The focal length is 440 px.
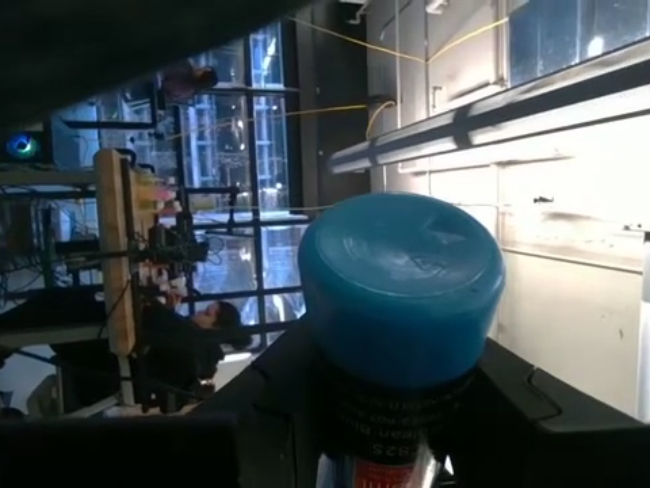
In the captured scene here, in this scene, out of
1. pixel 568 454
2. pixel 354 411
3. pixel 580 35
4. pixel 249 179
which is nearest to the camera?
pixel 568 454

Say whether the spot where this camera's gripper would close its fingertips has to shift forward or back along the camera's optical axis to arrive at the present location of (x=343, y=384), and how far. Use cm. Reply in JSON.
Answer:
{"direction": "back", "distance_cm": 3.7}

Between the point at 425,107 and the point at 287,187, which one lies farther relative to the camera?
the point at 287,187

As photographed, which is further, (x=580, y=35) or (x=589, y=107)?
(x=580, y=35)

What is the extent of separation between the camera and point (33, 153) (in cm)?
196.9

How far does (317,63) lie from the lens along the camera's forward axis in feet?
13.98

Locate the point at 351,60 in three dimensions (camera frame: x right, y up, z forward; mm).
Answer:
(265, 1827, 4370)

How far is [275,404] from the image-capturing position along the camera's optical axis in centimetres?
6.1

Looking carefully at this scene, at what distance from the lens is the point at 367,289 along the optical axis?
6.3 cm

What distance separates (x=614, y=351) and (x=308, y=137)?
304.1 centimetres

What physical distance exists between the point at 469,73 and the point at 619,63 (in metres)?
1.92

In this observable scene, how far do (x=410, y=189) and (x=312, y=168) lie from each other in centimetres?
95.1

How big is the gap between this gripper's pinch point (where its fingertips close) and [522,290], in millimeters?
3013

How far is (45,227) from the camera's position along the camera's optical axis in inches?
97.86

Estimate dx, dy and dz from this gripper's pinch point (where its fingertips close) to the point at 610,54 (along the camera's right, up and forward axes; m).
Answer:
(0.843, 0.590, 1.164)

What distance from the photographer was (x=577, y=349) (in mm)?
2414

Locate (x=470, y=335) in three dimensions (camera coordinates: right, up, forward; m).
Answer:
(0.021, -0.013, 0.063)

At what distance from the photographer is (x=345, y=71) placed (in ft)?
14.26

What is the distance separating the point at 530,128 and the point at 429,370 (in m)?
1.77

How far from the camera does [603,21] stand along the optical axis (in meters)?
1.50

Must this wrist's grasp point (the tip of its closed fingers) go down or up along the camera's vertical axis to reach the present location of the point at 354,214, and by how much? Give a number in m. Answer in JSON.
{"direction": "up", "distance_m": 0.025}

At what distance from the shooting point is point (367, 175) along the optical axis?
4.50 m

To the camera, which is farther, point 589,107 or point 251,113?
point 251,113

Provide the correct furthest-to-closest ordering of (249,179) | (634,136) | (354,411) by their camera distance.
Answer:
(249,179), (634,136), (354,411)

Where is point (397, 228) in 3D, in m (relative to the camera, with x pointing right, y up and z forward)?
(0.012, 0.003, 0.074)

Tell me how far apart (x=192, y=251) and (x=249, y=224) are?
1.85m

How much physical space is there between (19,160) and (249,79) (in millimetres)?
2476
